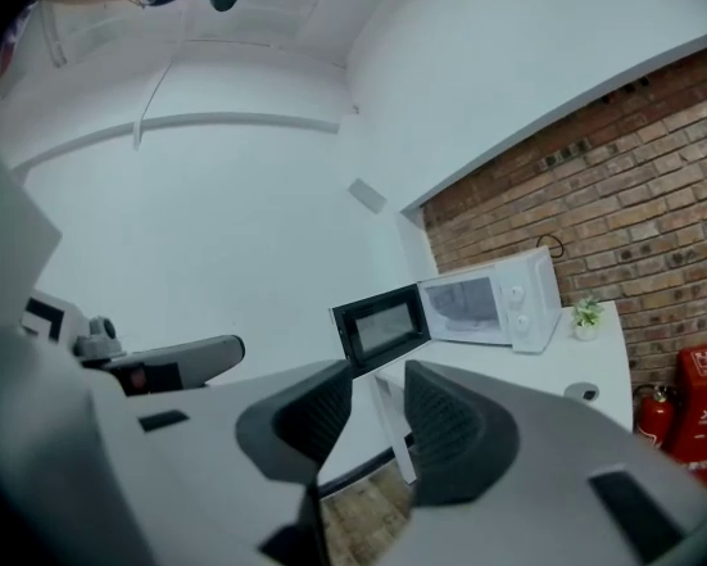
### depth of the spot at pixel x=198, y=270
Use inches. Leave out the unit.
29.1

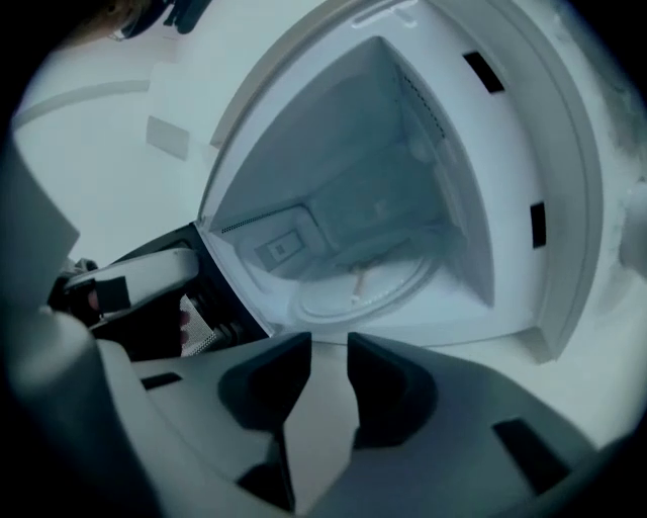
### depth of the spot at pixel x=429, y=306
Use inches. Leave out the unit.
4.2

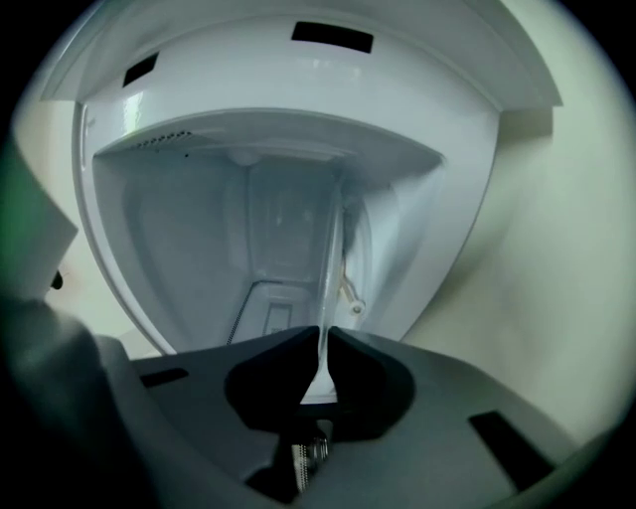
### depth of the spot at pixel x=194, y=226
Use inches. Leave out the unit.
6.4

